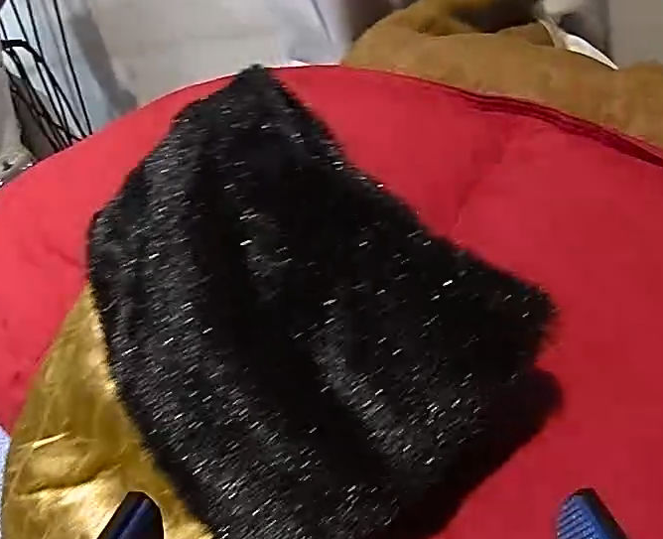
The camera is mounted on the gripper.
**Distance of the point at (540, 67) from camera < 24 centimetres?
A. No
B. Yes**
A

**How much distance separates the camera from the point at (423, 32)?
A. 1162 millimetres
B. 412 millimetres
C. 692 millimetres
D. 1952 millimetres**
B

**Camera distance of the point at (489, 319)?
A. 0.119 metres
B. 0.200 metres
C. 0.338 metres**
A

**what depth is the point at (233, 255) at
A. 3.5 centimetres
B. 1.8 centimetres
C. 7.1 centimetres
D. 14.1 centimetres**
D

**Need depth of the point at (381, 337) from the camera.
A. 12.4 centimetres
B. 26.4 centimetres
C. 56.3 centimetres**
A

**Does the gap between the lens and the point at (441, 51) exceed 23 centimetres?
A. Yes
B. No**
A

